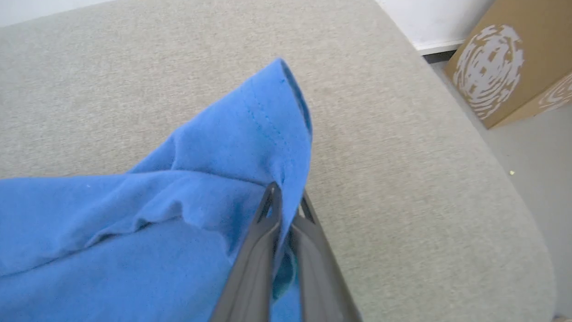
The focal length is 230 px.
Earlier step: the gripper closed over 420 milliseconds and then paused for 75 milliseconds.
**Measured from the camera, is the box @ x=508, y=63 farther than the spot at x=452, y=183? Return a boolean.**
true

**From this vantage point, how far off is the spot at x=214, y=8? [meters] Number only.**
0.263

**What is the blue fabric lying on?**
The blue fabric is lying on a greyish-beige surface with a rounded corner.

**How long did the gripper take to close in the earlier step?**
The gripper took 420 milliseconds to close.

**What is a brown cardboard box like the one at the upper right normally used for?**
Storing or shipping things

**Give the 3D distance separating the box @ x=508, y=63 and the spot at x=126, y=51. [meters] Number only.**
0.771

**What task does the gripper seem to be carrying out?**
It seems to be picking up or folding a piece of blue cloth.

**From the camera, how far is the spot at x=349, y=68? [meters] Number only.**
0.226

